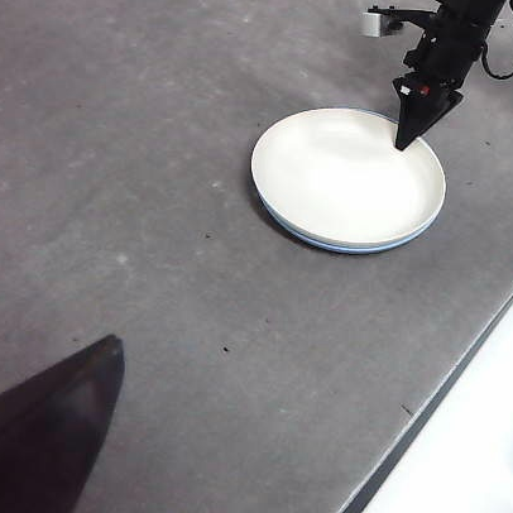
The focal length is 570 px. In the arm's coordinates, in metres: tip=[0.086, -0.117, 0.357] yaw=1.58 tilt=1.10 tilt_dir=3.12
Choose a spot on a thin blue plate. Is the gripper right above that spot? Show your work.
Thin blue plate: pixel (341, 250)
Spot straight below the gripper: below the image
Error right in the image: about 0.022 m
Error up in the image: about 0.286 m
Image right, in the arm's axes = (cos(yaw), sin(yaw)) = (cos(1.58), sin(1.58)) = (-0.009, 1.000)
Image up, in the arm's axes = (-sin(yaw), cos(yaw)) = (-1.000, -0.009)
Move = error right * image right + error up * image up = 0.022 * (-0.009, 1.000) + 0.286 * (-1.000, -0.009) = (-0.286, 0.019) m
Target = tip + move = (0.086, -0.117) + (-0.286, 0.019) = (-0.200, -0.098) m
Distance to move = sqrt((-0.286)^2 + 0.019^2) = 0.287 m
Lined up (within 0.02 m)? 0.287 >= 0.02, so no
